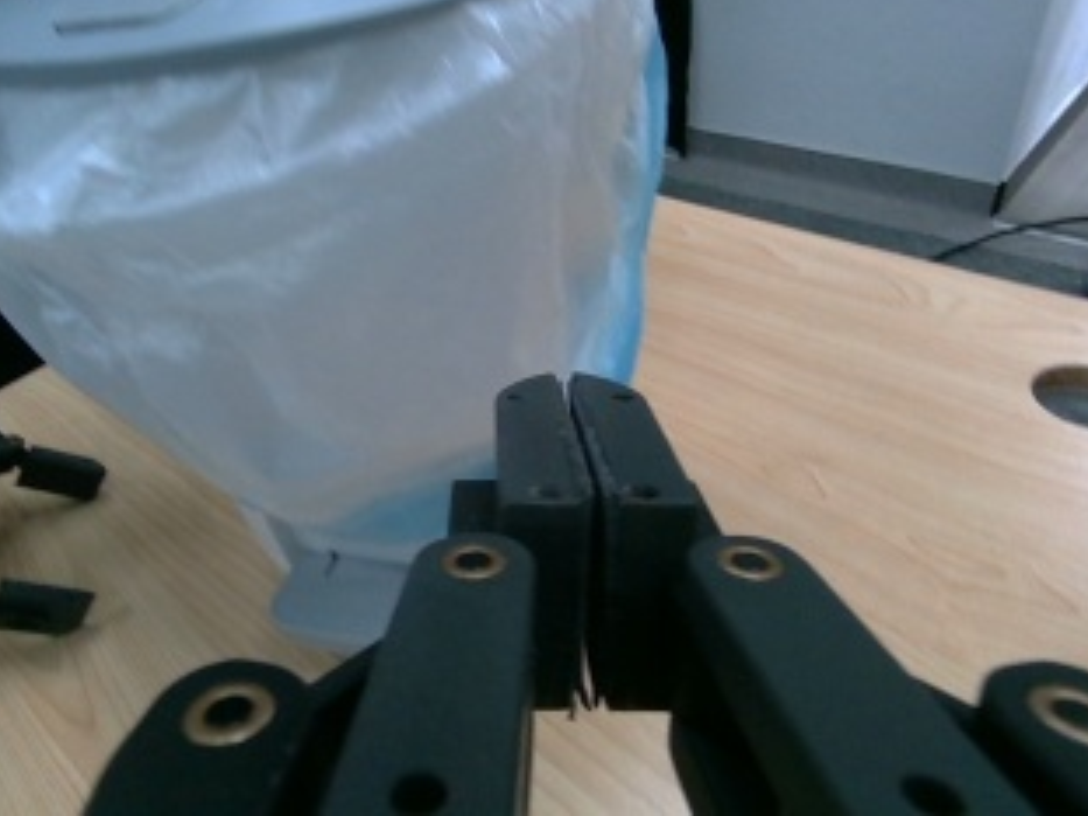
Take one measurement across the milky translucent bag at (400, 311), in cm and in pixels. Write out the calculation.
Real span ≈ 19.1 cm
Edges: (5, 311), (638, 311)
Span in pixels = 638 − 5 = 633 px
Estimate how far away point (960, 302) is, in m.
0.441
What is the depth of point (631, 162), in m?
0.237
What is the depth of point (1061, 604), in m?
0.292
